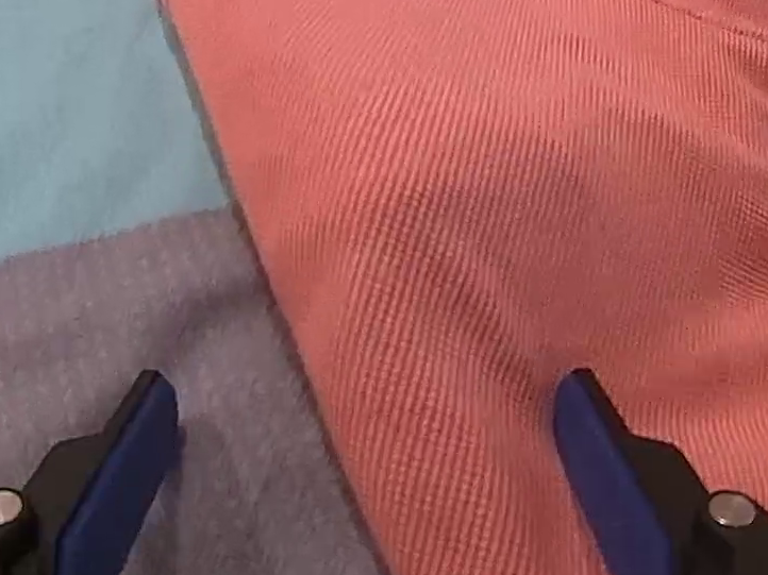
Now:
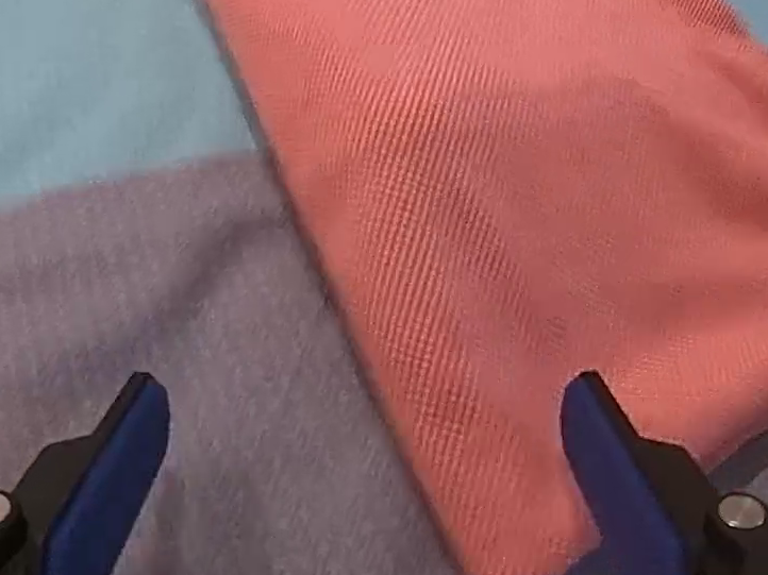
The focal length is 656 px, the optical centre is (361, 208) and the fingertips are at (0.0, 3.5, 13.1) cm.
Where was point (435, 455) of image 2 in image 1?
out of view
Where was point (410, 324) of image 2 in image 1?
[397, 430]
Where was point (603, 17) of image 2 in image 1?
[619, 25]
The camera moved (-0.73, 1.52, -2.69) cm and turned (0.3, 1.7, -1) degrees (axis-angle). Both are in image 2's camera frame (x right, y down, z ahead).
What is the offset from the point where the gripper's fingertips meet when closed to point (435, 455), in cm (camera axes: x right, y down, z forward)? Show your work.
Match in image 1: out of view, so can't triangulate
Depth by eye ≈ 12.0 cm
Right of the camera ≈ 1.4 cm
Down from the camera ≈ 4.8 cm
Offset = (right, down, depth) - fingertips = (1.4, 4.8, 12.0) - (0.0, 3.5, 13.1) = (1.4, 1.3, -1.1) cm
Would closing now pinch that exact spot? yes
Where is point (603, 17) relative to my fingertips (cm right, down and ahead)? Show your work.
Match in image 1: (619, 25)
Lens distortion: too large to triangulate
Depth by eye ≈ 19.5 cm
Right of the camera ≈ 7.8 cm
Down from the camera ≈ -6.2 cm
Offset = (right, down, depth) - fingertips = (7.8, -6.2, 19.5) - (0.0, 3.5, 13.1) = (7.8, -9.7, 6.4) cm
Would closing now pinch that exact spot? no
